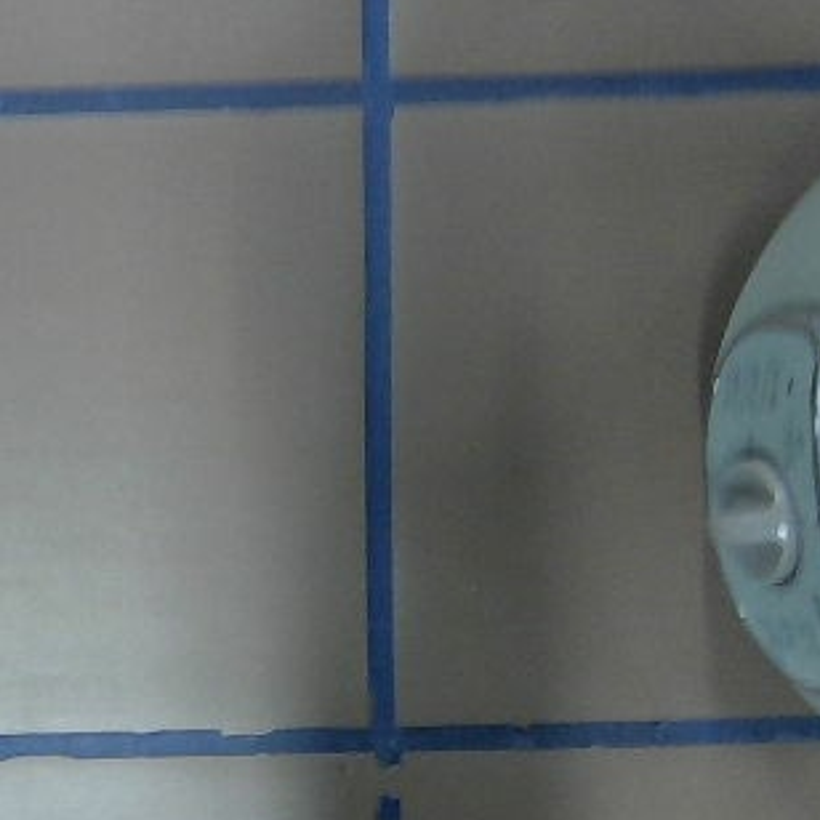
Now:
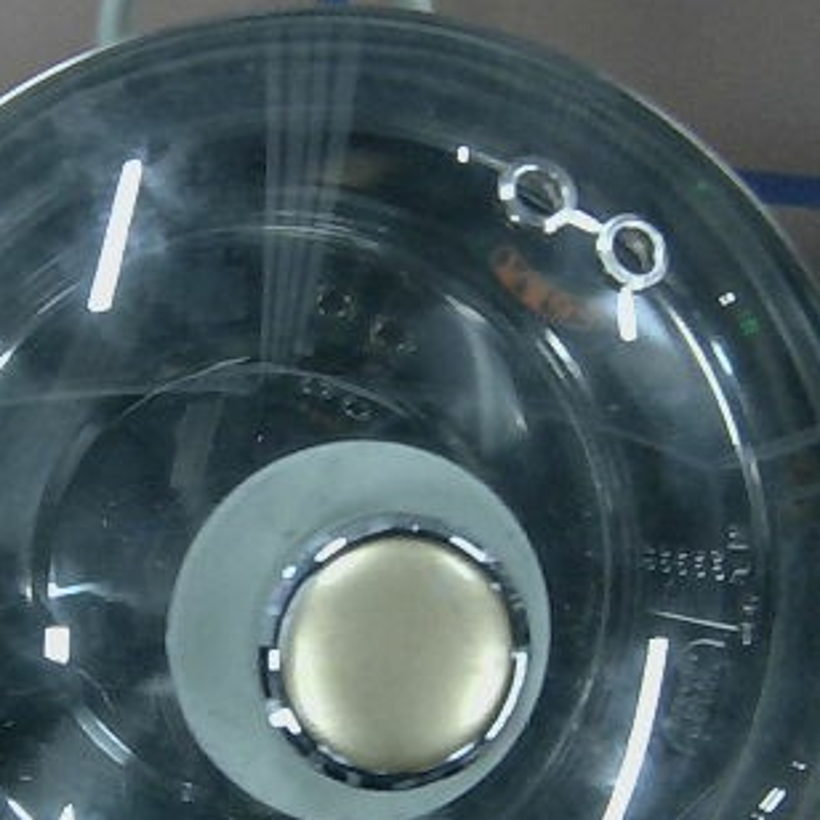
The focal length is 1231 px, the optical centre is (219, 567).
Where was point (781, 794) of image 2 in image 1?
out of view
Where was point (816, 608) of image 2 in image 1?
out of view
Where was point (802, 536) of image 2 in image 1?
out of view
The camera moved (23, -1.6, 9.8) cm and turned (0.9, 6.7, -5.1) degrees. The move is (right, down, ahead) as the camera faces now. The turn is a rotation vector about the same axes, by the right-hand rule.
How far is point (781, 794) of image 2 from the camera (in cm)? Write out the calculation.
In image 1: out of view, so can't triangulate
Depth by eye ≈ 26.9 cm
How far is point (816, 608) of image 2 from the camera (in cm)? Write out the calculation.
In image 1: out of view, so can't triangulate
Depth by eye ≈ 26.9 cm
